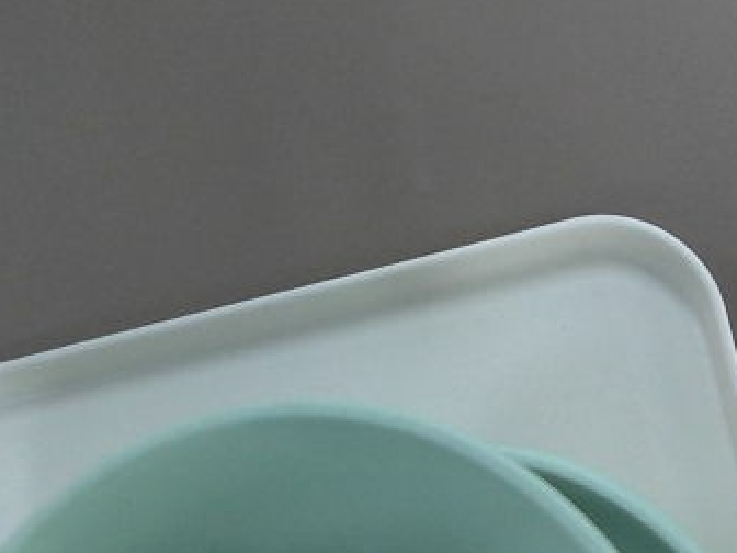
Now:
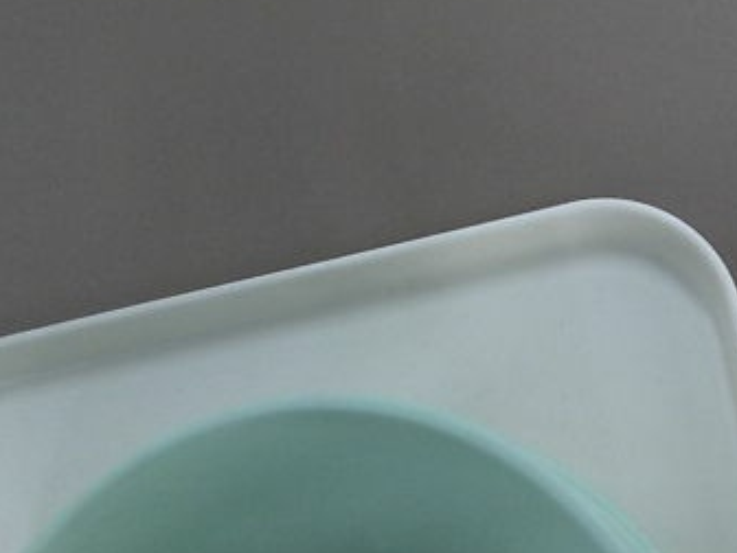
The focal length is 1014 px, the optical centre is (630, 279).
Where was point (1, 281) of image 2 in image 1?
[22, 300]
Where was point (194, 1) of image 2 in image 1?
[201, 30]
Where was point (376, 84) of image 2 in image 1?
[379, 108]
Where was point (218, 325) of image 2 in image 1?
[235, 339]
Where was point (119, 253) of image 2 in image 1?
[137, 271]
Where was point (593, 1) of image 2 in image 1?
[582, 29]
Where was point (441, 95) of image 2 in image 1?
[441, 118]
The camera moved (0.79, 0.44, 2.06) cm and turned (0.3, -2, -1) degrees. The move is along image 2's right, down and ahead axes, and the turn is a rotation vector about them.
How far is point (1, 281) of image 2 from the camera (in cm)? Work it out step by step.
In image 1: (22, 300)
Lens distortion: small
Corrected for the turn = (22, 300) rotated by (-0.3, 2, 1) degrees = (69, 295)
Parallax in x = 69 - 1 = 68 px
Pixels from centre = 69 - 630 = -561 px
Depth = (focal length * move right - pixels from centre * move ahead) / parallax = (1014 * 0.79 - (-561) * 2.06) / 68 = (801.06 - (-1155.66)) / 68 = 1956.72 / 68 = 28.8 cm
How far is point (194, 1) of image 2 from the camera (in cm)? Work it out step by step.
In image 1: (201, 30)
Lens distortion: small
Corrected for the turn = (201, 30) rotated by (-0.3, 2, 1) degrees = (247, 32)
Parallax in x = 247 - 194 = 53 px
Pixels from centre = 247 - 630 = -383 px
Depth = (focal length * move right - pixels from centre * move ahead) / parallax = (1014 * 0.79 - (-383) * 2.06) / 53 = (801.06 - (-788.98)) / 53 = 1590.04 / 53 = 30.0 cm
